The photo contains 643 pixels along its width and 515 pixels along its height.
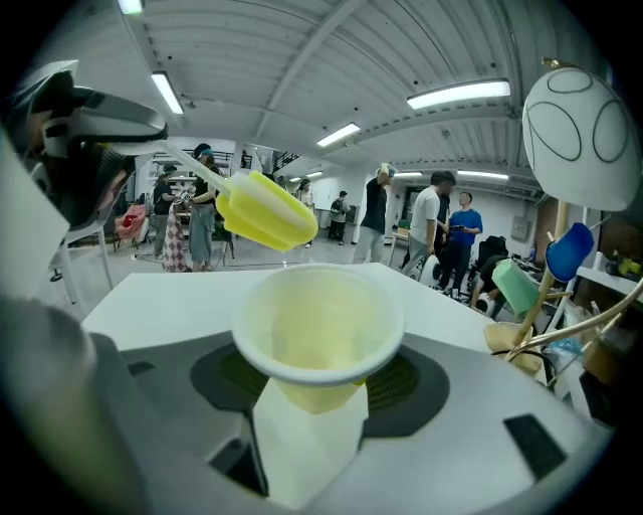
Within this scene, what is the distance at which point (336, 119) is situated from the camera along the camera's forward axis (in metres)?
2.481

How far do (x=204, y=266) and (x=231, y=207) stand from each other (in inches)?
83.20

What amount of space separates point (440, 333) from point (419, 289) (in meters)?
0.201

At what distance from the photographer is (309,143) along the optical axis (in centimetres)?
380.1

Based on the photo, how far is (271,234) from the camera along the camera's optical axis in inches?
4.89

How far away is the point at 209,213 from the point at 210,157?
25.98 inches

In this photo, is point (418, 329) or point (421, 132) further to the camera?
point (421, 132)

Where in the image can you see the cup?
(318,328)

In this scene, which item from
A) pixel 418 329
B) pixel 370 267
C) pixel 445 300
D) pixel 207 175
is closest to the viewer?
pixel 207 175

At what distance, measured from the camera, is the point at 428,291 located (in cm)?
39.6

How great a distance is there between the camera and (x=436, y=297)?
0.360 metres

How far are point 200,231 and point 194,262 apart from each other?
38.8 centimetres

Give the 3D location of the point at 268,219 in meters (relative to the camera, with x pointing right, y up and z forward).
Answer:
(-0.040, 0.025, 0.113)

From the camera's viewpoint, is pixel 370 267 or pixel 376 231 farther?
pixel 376 231

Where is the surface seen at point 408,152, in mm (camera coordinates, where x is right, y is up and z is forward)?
(2313, 2635, 3230)

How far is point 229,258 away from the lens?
7.898ft

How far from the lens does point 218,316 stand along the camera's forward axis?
210 mm

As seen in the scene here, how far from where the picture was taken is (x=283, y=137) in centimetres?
352.7
